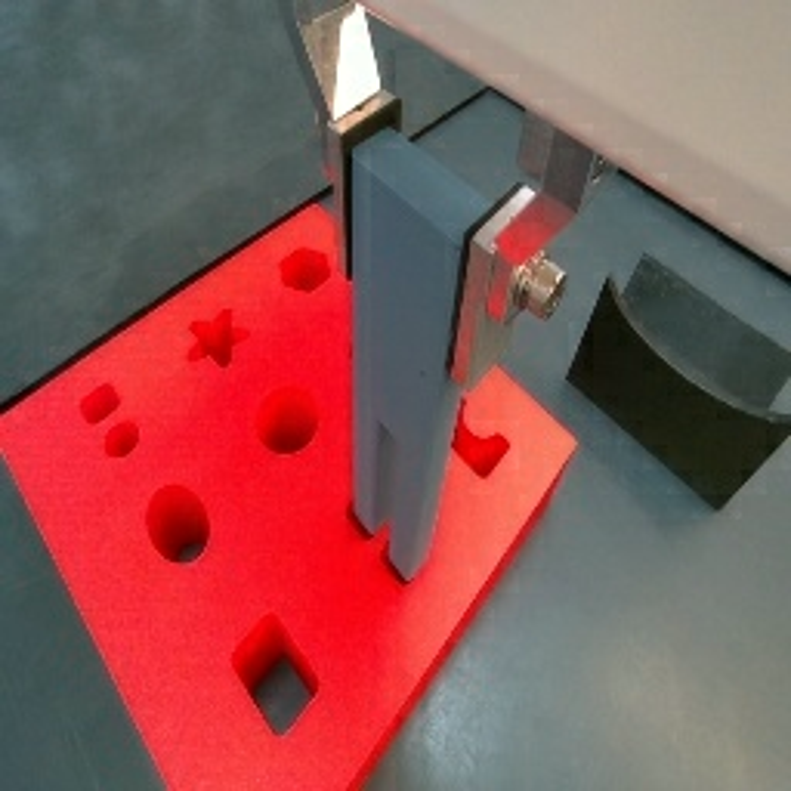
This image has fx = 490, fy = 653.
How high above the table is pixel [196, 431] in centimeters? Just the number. 4.9
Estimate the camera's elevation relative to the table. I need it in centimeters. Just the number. 26.6
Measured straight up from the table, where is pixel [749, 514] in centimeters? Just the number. 0.0
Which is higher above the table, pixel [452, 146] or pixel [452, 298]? pixel [452, 298]
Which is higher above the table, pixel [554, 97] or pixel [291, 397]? pixel [554, 97]
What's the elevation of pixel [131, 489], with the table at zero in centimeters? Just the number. 4.9
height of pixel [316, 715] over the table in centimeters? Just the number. 4.8
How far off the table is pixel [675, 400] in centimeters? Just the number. 4.0
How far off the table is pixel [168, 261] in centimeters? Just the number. 1.8
